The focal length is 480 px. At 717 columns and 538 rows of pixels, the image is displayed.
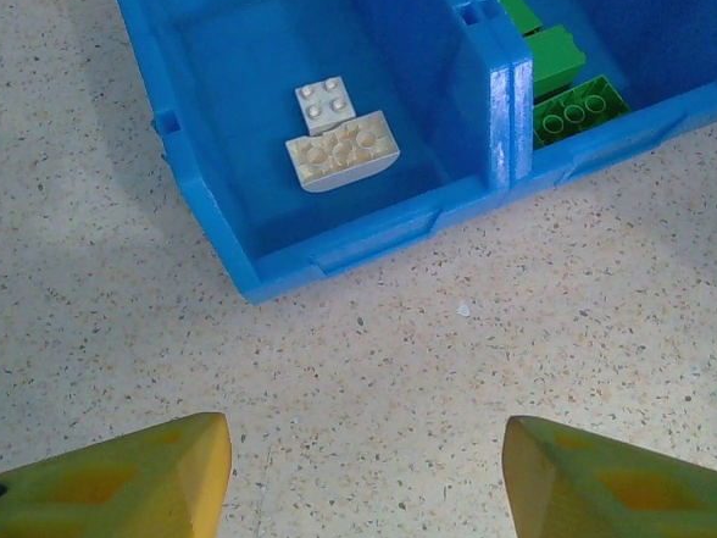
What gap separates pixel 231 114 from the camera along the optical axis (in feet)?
1.070

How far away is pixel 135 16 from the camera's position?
21.7 centimetres

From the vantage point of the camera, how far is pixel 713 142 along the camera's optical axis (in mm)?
319

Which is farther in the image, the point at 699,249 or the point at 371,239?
the point at 699,249

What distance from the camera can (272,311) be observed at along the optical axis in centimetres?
29.2

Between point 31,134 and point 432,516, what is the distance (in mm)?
360

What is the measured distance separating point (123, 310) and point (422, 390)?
189mm

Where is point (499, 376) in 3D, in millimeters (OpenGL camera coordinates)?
(83, -63, -279)

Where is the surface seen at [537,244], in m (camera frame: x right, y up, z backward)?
(0.114, 0.016, -0.301)

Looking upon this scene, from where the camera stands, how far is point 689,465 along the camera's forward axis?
0.070 meters

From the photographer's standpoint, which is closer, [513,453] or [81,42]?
[513,453]

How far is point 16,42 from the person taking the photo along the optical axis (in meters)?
0.348

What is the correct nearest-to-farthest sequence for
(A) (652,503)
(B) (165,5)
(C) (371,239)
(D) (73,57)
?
(A) (652,503)
(C) (371,239)
(B) (165,5)
(D) (73,57)

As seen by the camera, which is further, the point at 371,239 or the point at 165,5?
the point at 165,5

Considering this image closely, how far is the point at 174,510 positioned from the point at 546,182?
258mm

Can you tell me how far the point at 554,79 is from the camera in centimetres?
30.2

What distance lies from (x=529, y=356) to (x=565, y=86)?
0.183 m

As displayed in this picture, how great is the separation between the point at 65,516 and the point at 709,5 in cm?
35.0

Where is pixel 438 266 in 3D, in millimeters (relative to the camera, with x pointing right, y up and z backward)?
(50, 2, -298)

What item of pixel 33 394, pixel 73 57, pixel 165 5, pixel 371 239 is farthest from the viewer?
pixel 73 57

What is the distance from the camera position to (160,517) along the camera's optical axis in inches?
2.54

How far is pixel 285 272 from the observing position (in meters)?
0.242

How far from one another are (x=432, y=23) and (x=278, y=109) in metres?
0.128
